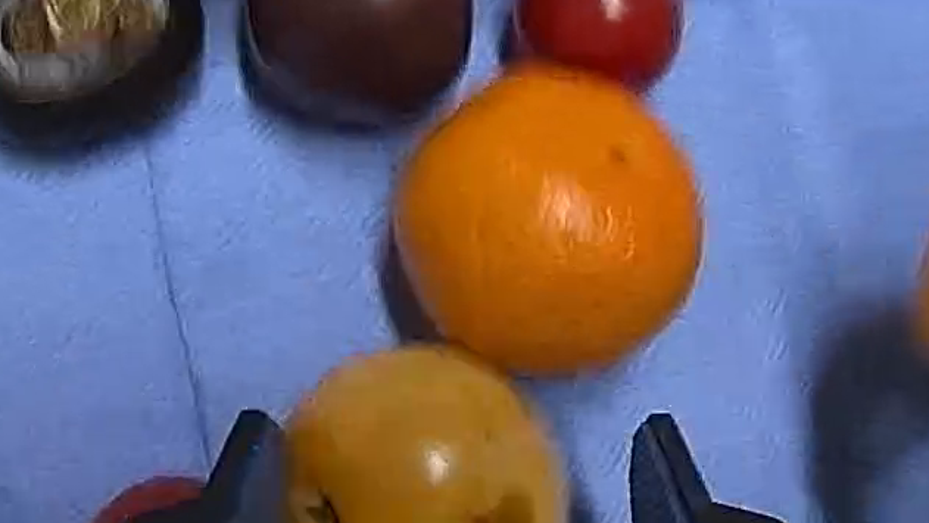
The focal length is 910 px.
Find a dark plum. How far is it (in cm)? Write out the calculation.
Location: (358, 9)
Opposite edges: (243, 15), (473, 15)
Apparent size = 473 − 243 = 230 px
Real size ≈ 3.7 cm
Depth = focal length × real size ÷ apparent size = 910 × 3.7 ÷ 230 = 14.6 cm
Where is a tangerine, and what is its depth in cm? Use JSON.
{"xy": [549, 223], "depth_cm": 12.4}
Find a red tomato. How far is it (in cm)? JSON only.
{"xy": [597, 9], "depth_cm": 15.3}
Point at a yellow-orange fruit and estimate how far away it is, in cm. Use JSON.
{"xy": [424, 503], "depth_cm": 11.0}
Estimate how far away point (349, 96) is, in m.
0.140
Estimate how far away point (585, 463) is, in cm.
15.4
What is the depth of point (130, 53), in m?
0.136
